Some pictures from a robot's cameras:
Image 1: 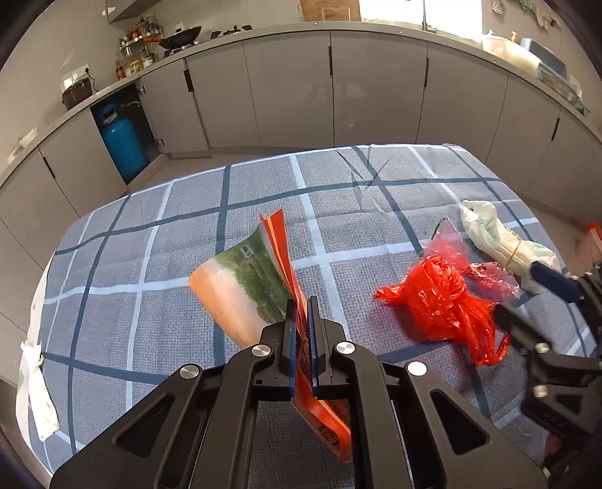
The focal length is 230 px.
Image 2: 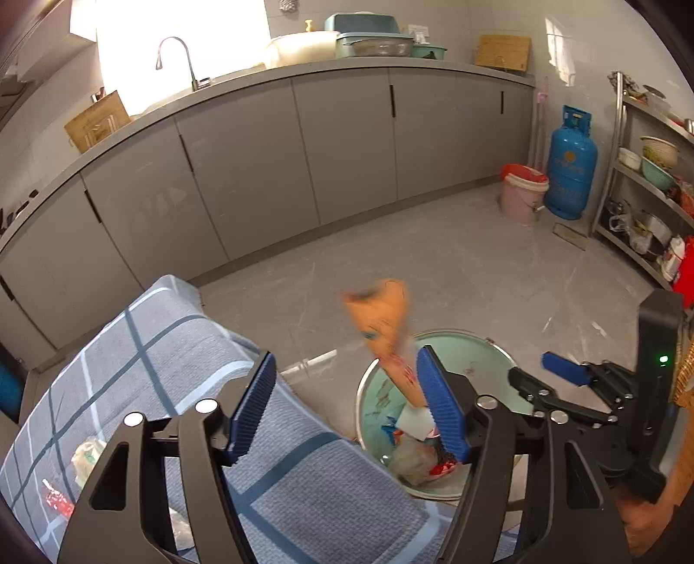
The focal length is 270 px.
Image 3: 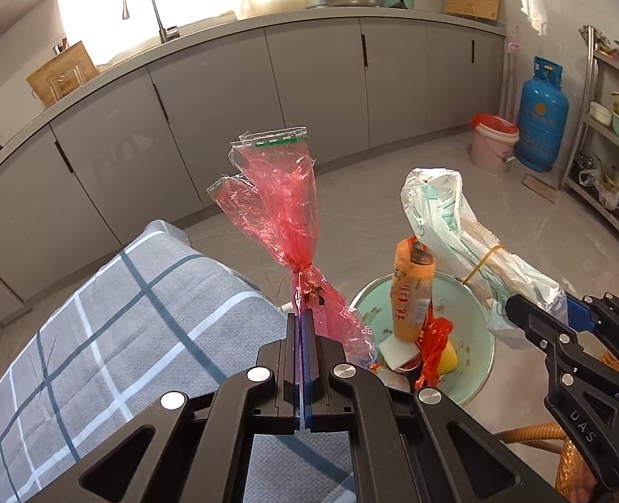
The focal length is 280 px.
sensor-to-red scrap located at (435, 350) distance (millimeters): 368
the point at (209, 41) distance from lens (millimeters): 685
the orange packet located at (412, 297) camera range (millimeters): 375
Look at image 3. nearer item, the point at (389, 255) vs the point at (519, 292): point at (519, 292)
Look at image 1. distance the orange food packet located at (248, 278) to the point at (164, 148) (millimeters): 1804
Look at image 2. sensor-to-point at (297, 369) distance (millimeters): 771
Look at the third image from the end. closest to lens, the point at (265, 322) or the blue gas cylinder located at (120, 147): point at (265, 322)
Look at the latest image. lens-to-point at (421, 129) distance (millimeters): 1327
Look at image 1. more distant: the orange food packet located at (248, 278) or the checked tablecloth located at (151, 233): checked tablecloth
